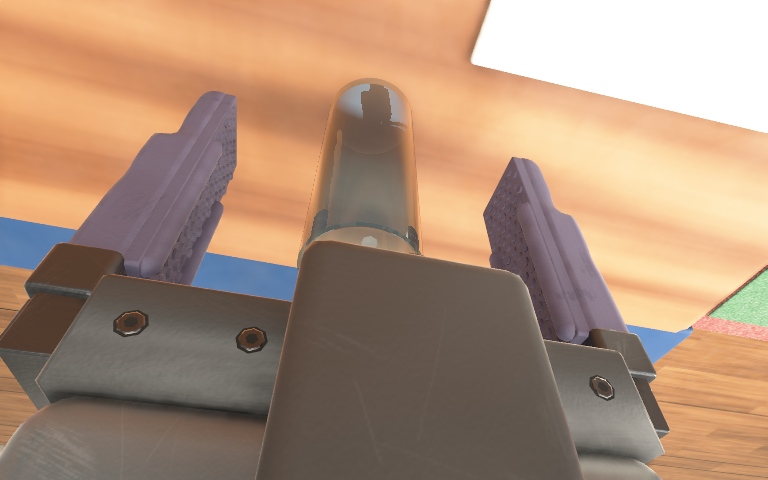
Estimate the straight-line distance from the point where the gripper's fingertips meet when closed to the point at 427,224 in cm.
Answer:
8.2

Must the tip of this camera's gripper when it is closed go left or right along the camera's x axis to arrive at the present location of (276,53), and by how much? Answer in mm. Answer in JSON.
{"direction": "left", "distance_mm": 38}

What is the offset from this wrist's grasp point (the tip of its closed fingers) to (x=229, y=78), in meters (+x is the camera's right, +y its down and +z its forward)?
(-0.059, -0.038, 0.021)

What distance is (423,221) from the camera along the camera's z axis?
9.01 inches

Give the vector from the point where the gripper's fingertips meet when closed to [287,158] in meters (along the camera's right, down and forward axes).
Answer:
(-0.041, -0.010, 0.047)

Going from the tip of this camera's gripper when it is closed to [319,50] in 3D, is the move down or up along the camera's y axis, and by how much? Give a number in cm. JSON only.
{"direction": "up", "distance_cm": 4.5}

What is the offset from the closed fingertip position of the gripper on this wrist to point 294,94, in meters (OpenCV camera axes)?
(-0.033, -0.032, 0.026)

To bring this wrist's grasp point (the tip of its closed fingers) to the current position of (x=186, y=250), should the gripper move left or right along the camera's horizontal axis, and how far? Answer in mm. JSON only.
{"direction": "left", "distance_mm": 48}

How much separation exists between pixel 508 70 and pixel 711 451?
2.950 meters

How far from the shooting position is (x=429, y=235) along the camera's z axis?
23.6 cm

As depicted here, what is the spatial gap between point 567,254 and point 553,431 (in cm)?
8.2

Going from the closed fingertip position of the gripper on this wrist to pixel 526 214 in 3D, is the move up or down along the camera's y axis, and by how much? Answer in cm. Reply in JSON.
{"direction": "down", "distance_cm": 2.1}

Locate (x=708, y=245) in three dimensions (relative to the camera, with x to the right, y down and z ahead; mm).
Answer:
(180, 3, 239)

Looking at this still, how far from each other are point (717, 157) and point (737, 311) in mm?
1609

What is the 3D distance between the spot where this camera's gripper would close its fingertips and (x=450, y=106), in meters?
0.052

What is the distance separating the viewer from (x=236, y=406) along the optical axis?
60 mm

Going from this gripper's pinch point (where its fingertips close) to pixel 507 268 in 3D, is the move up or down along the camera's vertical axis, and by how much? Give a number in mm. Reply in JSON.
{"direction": "down", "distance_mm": 38}

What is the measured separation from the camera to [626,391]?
0.254 feet

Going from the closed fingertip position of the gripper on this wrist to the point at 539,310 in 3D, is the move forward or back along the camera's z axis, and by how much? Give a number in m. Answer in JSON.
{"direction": "back", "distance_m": 0.039}

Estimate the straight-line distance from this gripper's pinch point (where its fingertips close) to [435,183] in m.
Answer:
0.063
